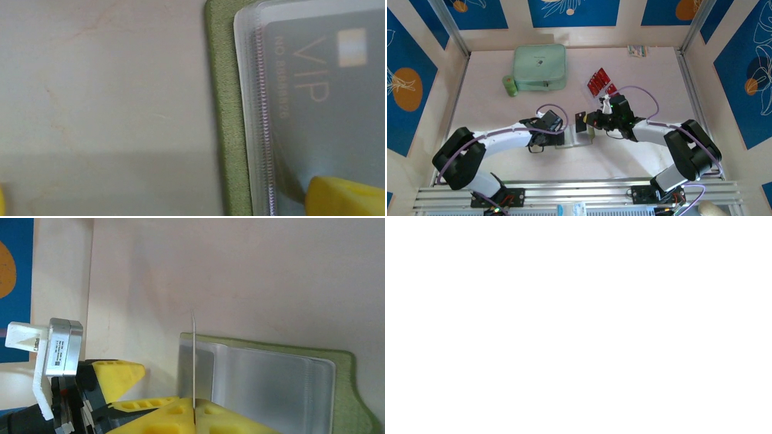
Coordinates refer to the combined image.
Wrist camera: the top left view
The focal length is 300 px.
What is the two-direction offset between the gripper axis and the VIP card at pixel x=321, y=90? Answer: 5.3 centimeters to the right and 2.8 centimeters up in the gripper's frame.
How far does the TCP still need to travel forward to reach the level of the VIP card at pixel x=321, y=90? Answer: Still 1.6 centimeters.
